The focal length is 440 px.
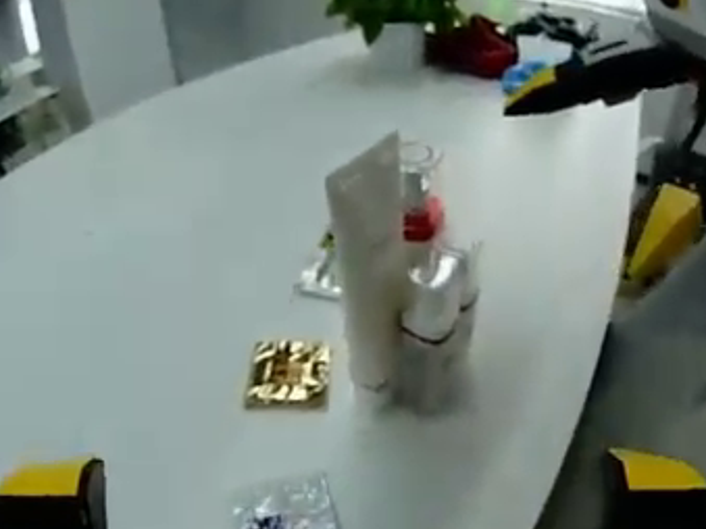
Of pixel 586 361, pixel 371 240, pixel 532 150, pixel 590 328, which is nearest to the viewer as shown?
pixel 371 240

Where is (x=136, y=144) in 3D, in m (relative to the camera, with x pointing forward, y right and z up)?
(0.783, -0.429, 0.241)

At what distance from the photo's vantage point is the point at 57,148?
0.878m

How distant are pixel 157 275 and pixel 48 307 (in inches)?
5.51

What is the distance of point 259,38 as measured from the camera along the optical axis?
274.5 centimetres

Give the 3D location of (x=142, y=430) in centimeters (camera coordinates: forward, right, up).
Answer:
(29.1, -15.9, -12.5)

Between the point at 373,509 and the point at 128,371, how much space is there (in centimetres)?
23.5

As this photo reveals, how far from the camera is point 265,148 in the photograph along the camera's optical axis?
26.94 inches

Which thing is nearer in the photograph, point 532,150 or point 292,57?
point 532,150

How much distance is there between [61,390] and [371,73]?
0.961 m

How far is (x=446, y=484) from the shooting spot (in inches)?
9.85

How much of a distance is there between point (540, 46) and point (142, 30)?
256.1 cm

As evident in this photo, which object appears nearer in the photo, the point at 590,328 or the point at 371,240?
the point at 371,240

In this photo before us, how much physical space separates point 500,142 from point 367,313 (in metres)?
0.515

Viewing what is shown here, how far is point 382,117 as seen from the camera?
76.0 centimetres

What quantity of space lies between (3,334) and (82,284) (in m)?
0.117

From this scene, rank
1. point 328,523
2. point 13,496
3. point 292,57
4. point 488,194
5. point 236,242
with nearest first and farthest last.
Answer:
point 13,496 → point 328,523 → point 236,242 → point 488,194 → point 292,57

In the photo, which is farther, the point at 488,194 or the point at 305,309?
the point at 488,194

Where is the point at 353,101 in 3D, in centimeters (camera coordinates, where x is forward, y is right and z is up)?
(85.2, 0.2, 33.0)

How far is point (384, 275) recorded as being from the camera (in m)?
0.227

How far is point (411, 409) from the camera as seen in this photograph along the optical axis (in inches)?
11.70

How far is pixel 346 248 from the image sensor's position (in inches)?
8.03

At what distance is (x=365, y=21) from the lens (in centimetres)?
91.1
